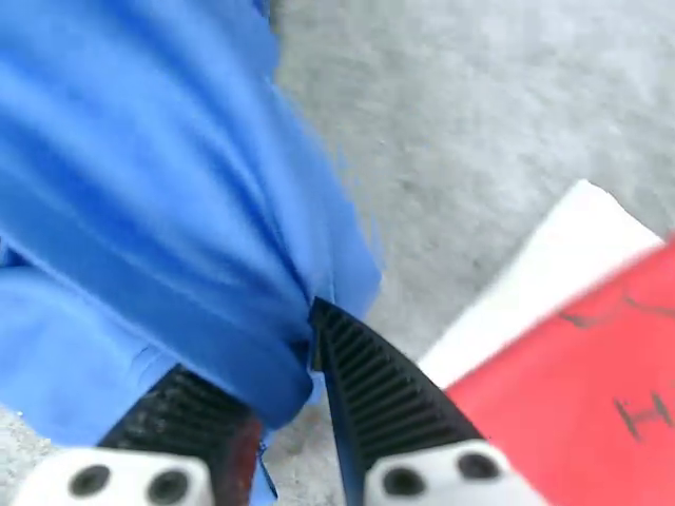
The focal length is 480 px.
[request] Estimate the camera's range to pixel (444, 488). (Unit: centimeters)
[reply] 7.3cm
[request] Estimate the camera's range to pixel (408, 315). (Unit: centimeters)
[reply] 21.3cm
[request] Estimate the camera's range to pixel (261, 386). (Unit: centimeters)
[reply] 10.8cm
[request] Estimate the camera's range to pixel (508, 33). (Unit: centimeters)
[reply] 16.9cm
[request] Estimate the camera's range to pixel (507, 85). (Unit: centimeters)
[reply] 17.6cm
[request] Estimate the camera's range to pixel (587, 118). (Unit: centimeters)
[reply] 18.1cm
